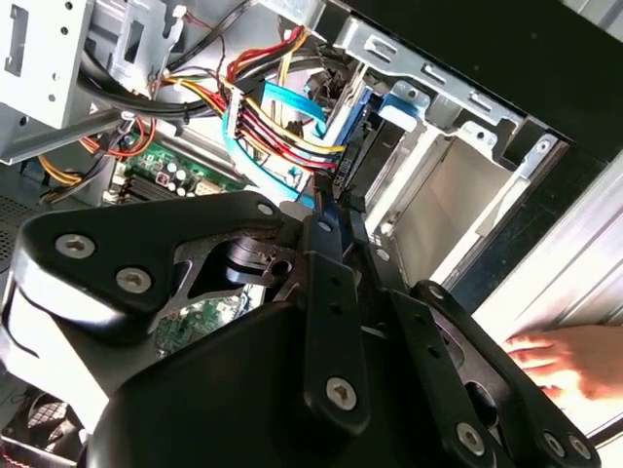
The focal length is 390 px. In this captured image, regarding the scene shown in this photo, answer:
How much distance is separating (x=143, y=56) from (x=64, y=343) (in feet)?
0.808

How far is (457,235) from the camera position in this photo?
0.784ft

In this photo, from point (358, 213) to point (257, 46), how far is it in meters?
0.208

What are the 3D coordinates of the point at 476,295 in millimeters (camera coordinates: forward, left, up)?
(186, -81, -31)

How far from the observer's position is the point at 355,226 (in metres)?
0.141

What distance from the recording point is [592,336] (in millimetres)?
382

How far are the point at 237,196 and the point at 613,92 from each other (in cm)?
14.5

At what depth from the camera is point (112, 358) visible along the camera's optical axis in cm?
6.7

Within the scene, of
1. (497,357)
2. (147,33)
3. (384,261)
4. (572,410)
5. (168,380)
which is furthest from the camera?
(572,410)

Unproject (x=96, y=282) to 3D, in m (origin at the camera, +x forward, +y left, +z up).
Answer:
(0.066, 0.037, -0.009)

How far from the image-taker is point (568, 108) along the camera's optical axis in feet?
0.480

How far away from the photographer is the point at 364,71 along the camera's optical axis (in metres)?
0.190

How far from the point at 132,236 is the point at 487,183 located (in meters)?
0.203

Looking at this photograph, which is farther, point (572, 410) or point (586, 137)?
point (572, 410)

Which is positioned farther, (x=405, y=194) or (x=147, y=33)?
(x=405, y=194)

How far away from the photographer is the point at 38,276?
6.5 cm

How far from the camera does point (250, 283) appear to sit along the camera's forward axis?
11.1 cm

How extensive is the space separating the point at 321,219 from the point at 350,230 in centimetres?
1.9

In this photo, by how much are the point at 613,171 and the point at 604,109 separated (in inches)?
9.00

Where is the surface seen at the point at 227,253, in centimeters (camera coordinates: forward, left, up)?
(10.7, 2.3, -0.6)

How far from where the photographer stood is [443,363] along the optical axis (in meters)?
0.082

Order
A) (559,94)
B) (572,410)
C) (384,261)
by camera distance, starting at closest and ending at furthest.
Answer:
1. (384,261)
2. (559,94)
3. (572,410)

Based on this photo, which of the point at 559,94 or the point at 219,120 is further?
the point at 219,120
